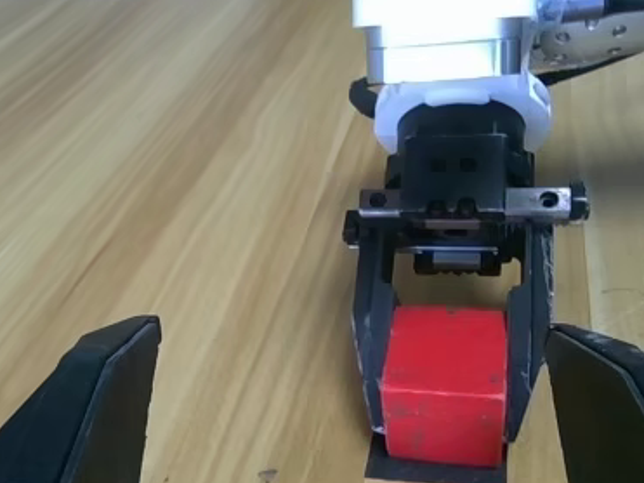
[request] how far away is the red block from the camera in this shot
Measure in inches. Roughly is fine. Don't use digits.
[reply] Eight inches.
